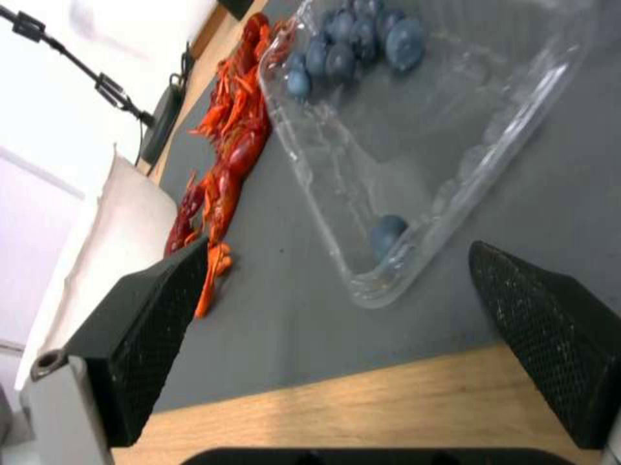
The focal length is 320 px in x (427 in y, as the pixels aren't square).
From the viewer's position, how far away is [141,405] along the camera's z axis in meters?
0.078

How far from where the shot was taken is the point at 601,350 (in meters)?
0.067

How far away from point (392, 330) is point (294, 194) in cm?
11.6

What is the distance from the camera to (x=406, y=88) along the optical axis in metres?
0.178

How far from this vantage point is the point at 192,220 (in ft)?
1.105

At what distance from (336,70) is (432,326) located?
0.136 meters

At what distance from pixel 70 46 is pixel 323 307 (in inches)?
33.07

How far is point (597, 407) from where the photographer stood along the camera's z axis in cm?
6.9

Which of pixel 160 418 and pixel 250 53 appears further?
pixel 250 53

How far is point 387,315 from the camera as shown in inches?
5.62

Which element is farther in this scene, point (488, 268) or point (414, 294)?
point (414, 294)

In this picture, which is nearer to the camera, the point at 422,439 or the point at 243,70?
the point at 422,439

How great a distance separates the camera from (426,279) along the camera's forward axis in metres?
0.134

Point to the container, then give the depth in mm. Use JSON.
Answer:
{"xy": [414, 123], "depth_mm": 166}

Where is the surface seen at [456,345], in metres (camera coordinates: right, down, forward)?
(0.055, 0.032, 0.118)

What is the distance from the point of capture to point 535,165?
116 mm

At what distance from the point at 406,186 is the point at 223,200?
17.7cm

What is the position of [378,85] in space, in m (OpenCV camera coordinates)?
(0.043, -0.069, 0.197)
